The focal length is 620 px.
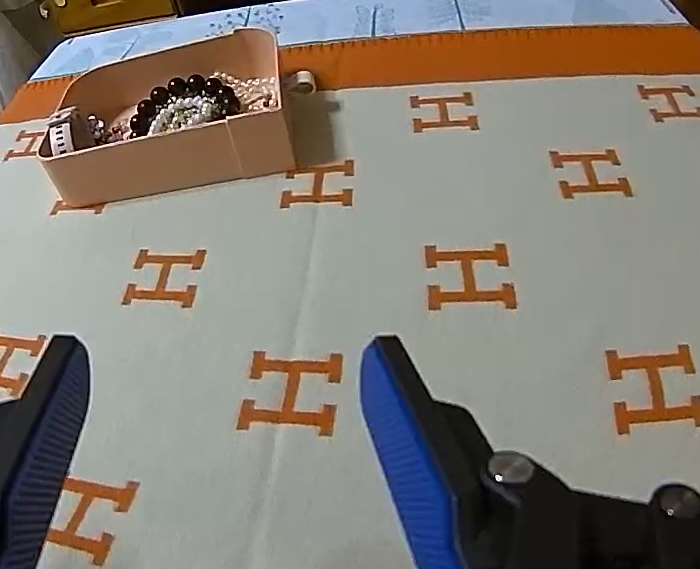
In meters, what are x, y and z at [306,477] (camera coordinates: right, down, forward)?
(-0.016, 0.085, 0.260)

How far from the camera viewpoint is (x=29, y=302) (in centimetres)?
34.8

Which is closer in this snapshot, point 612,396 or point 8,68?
point 612,396

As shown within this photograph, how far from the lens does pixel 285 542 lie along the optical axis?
241mm

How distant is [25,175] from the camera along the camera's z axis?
0.44 metres

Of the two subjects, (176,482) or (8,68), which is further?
(8,68)

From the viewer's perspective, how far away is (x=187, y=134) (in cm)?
36.8

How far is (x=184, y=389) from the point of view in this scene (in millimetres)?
297

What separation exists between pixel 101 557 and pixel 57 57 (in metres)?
0.56

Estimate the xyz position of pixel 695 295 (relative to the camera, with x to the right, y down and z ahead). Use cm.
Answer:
(18.5, 1.3, 28.8)

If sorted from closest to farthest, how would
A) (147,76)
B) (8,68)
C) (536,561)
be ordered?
(536,561) < (147,76) < (8,68)

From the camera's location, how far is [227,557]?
238 millimetres

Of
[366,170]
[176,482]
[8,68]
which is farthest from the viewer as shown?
[8,68]

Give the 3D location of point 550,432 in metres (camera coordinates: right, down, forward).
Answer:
(0.091, 0.067, 0.258)

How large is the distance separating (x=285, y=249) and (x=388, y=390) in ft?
0.81

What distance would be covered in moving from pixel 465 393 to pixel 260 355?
10.3cm

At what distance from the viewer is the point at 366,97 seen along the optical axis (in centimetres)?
44.3

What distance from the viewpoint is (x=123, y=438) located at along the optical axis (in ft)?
0.92

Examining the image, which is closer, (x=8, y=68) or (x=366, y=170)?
(x=366, y=170)

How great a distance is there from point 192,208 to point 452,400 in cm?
21.2

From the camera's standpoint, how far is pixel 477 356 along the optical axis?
29.0 centimetres

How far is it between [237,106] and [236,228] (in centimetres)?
11.3

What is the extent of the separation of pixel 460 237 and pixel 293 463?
0.506ft
